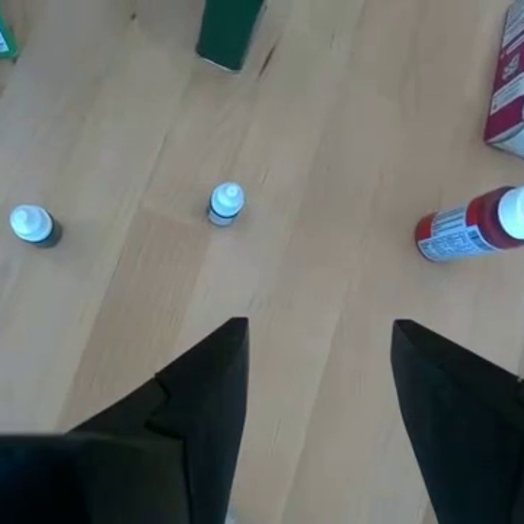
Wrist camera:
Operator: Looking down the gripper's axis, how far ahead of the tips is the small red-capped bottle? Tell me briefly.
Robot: 14.1 cm in the pointing direction.
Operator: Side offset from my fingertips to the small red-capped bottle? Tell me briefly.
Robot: Around 10.8 cm to the right.
